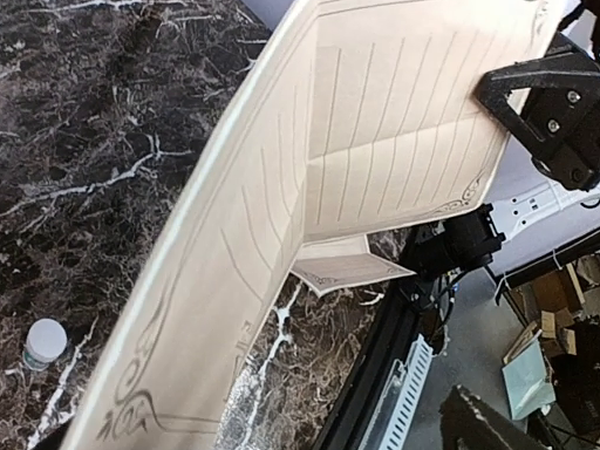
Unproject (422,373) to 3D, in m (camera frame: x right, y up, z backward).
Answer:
(0.176, -0.212, -0.533)

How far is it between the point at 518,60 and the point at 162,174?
0.347 m

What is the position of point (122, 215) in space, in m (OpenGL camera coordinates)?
(-0.166, 0.008, -0.351)

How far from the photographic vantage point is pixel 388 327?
0.530 m

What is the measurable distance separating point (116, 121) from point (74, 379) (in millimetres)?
264

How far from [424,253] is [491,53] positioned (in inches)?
19.36

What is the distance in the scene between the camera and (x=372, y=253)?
569mm

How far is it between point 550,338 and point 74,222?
3601 mm

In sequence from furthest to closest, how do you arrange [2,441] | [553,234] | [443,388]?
[553,234]
[443,388]
[2,441]

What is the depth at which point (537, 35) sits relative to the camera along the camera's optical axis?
14.6cm

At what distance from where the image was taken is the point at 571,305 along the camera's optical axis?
3.037m

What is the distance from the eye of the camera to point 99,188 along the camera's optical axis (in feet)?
1.134

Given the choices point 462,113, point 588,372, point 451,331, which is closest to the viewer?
point 462,113

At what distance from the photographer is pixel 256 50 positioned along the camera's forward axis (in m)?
0.619

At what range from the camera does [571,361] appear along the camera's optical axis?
9.046 ft

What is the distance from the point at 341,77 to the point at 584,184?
158 millimetres

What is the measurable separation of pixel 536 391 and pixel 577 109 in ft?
2.649

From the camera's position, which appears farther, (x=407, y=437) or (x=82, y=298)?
(x=407, y=437)

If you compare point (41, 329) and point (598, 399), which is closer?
point (41, 329)

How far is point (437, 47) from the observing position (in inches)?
5.48

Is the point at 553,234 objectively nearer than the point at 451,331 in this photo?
No

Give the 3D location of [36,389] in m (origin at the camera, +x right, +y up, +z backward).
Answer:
(-0.194, -0.127, -0.239)

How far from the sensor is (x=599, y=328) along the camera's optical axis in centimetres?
287.1
